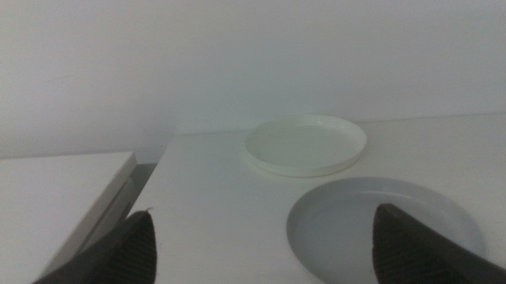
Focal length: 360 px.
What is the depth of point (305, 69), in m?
0.607
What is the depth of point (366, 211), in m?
0.420
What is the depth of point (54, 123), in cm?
66.4
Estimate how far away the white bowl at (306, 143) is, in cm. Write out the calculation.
Actual size ≈ 18.6 cm
Edges: (244, 146), (365, 146)
Apparent size = 365 - 244 = 121 px
Depth = focal length * actual size / apparent size = 360 * 18.6 / 121 = 55.3 cm
